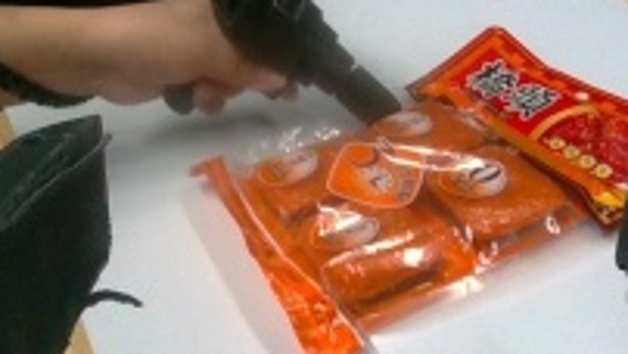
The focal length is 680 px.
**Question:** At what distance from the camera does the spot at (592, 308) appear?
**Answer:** Approx. 32.2cm.

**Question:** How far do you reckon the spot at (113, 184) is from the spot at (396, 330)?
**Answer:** Approx. 22.2cm.

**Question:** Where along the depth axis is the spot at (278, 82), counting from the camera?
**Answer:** Approx. 42.0cm.

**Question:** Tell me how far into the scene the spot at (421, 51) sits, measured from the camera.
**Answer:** Approx. 54.3cm.

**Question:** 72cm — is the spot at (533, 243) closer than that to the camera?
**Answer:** Yes.

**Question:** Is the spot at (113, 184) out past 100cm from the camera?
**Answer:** No.

